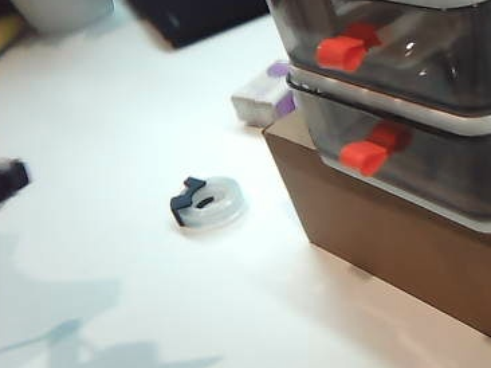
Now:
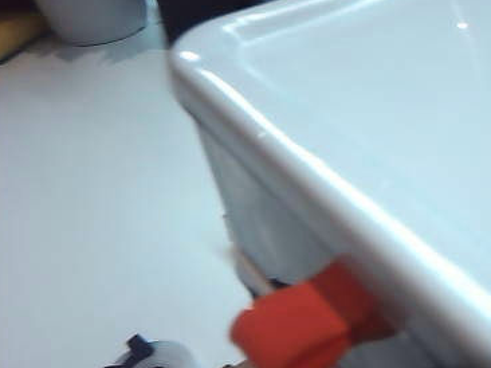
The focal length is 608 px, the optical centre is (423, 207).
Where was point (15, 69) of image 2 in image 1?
[10, 60]
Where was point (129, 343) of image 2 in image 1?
[185, 183]
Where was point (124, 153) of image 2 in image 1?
[130, 92]
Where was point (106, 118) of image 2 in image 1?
[105, 74]
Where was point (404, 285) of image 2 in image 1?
out of view
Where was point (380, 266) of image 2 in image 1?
out of view
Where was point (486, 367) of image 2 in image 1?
out of view
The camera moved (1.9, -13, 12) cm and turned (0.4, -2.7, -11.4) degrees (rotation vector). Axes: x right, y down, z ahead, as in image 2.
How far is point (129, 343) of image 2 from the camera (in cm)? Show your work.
Match in image 1: (185, 183)
Lens distortion: small
Corrected for the turn = (185, 183) rotated by (-0.4, 2.7, 11.4) degrees = (226, 145)
Shift in y = 145 - 343 = -198 px
Pixels from centre = 145 - 207 = -62 px
Depth = (focal length × move down - pixels from centre × move ahead) / shift = (608 × (-13) - (-62) × 12) / (-198) = (-7904 - (-744)) / (-198) = -7160 / (-198) = 36.2 cm
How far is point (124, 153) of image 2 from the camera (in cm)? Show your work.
Match in image 1: (130, 92)
Lens distortion: small
Corrected for the turn = (130, 92) rotated by (-0.4, 2.7, 11.4) degrees = (192, 47)
Shift in y = 47 - 153 = -106 px
Pixels from centre = 47 - 207 = -160 px
Depth = (focal length × move down - pixels from centre × move ahead) / shift = (608 × (-13) - (-160) × 12) / (-106) = (-7904 - (-1920)) / (-106) = -5984 / (-106) = 56.5 cm
